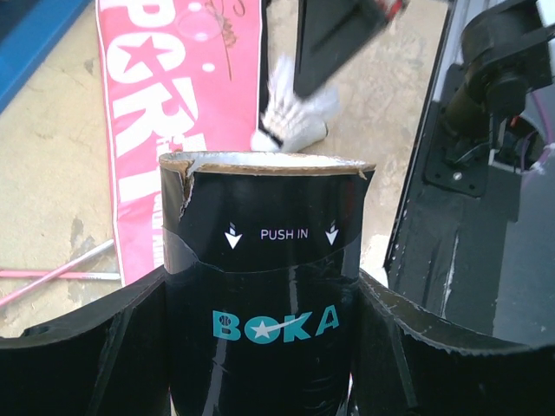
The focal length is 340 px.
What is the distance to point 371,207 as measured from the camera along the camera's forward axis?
0.389 meters

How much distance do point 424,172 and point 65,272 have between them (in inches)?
16.26

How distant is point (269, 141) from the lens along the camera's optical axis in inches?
11.40

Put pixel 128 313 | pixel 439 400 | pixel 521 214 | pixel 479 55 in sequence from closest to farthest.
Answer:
pixel 439 400 → pixel 128 313 → pixel 479 55 → pixel 521 214

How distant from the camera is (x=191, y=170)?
7.9 cm

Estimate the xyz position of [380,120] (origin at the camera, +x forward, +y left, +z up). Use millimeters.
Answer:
(438, -126, 118)

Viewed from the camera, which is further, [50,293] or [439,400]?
[50,293]

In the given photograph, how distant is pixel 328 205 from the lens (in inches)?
3.20

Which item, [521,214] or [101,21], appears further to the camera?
[101,21]

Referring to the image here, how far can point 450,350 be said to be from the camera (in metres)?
0.057

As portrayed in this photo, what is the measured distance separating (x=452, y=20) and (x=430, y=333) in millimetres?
591

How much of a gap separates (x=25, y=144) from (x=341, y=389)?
472 mm

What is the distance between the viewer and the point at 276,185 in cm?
7.6

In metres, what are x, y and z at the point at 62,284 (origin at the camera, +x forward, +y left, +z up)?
(0.344, 0.228, -0.076)

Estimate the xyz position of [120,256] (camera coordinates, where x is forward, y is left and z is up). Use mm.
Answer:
(325, 158, -45)

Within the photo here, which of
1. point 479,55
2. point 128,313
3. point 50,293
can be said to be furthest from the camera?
point 50,293

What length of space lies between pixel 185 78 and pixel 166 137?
0.291 feet

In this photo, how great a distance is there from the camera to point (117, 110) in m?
0.401

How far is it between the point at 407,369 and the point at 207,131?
34.7 centimetres

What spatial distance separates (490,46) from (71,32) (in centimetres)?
54.0

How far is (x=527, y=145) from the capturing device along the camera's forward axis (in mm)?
417

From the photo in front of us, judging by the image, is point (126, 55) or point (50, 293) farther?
point (126, 55)

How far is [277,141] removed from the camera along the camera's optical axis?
0.289 metres
